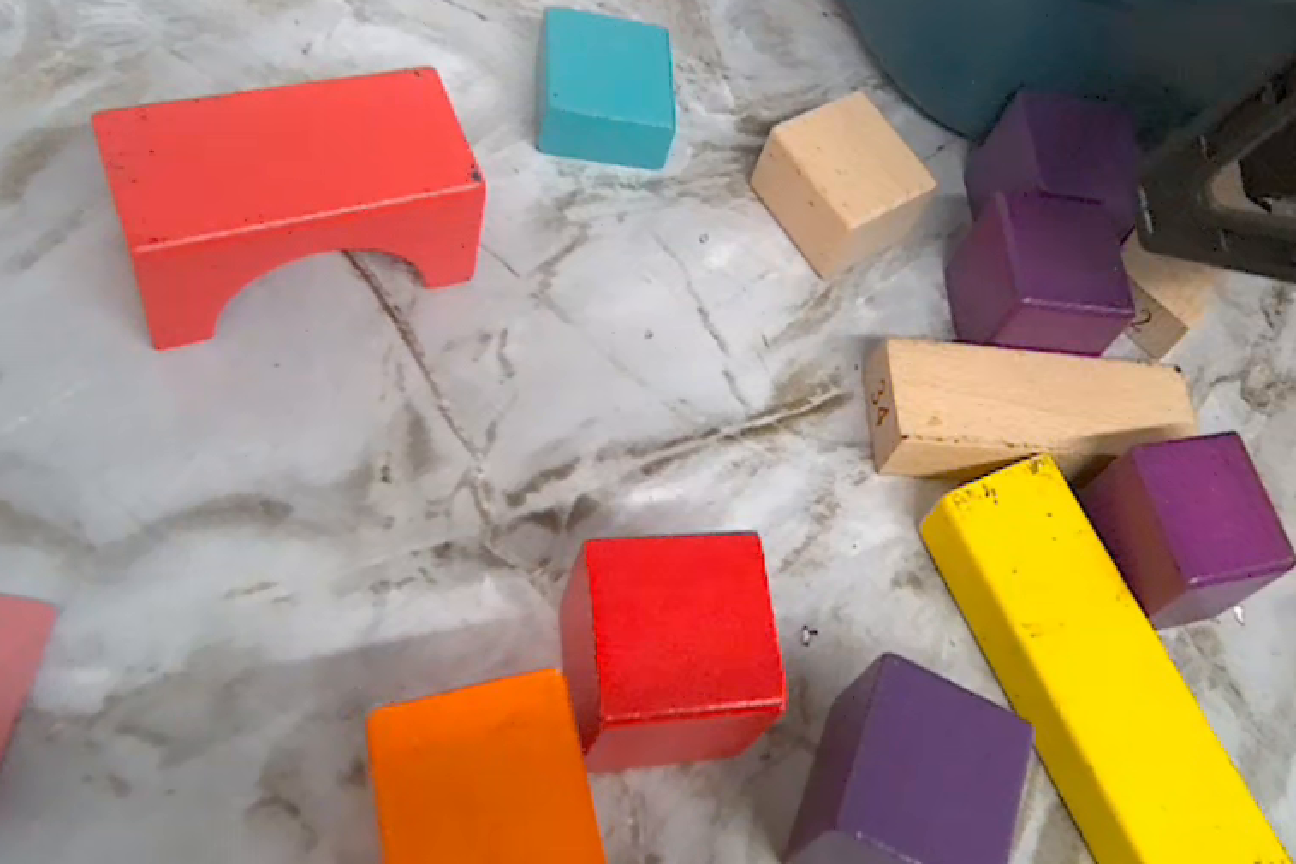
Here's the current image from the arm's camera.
Operator: If the teal cube at (606, 88) and the red arch at (283, 197) were packed in a box in reverse order from how the photo shows them, which side would the teal cube at (606, 88) be on, left or right?
Robot: left
Operator: If a robot misplaced the yellow bar at (1103, 710) onto the red arch at (283, 197)'s location, which direction in the image fixes it, left or right?
Robot: right
Operator: To spot the yellow bar at (1103, 710) near the beginning of an edge-to-edge sweep of the photo, should the sweep begin at the right or left edge?
Robot: right
Operator: Suppose a haze effect is added that grows stronger toward the top of the picture; which of the red arch at (283, 197) or the yellow bar at (1103, 710) looks hazier?
Robot: the red arch
